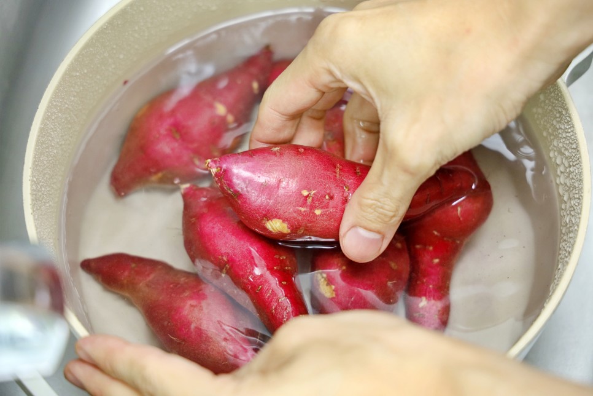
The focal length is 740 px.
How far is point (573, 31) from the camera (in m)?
0.31
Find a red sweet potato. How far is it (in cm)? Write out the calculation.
Position in the image: (313, 189)
Opposite edges: (217, 185), (469, 189)
Apparent size = √((469 - 217)² + (189 - 185)²) = 252 px
Real size ≈ 11.8 cm
Distance = focal length × real size / apparent size = 740 × 11.8 / 252 = 34.7 cm
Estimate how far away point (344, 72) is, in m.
0.34
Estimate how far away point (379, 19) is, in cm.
32.7
